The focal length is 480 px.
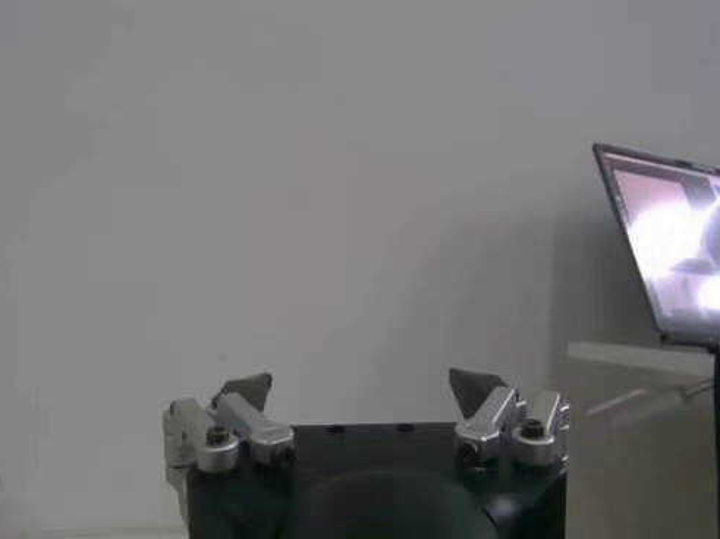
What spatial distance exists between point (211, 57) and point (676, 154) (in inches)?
25.90

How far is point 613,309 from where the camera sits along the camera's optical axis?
66.0 centimetres

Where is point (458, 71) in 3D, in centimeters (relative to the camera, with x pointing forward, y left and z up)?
(61.5, -12.3, 25.0)

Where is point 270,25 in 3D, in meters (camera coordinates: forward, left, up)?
(0.547, 0.102, 0.276)

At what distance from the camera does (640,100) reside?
703 millimetres

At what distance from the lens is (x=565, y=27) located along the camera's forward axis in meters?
0.67

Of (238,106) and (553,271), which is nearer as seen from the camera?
(238,106)

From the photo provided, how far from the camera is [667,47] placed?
2.384ft

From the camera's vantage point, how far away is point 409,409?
56.8cm

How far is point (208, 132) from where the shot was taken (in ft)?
1.72

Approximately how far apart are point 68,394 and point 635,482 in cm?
69.4

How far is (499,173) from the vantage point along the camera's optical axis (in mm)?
624

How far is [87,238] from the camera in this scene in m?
0.48

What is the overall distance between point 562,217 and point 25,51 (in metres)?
0.65

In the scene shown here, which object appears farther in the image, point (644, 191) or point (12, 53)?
point (644, 191)

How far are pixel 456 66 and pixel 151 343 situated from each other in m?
0.49

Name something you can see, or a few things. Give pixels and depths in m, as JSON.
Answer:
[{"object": "laptop", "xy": [711, 242], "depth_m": 0.599}]
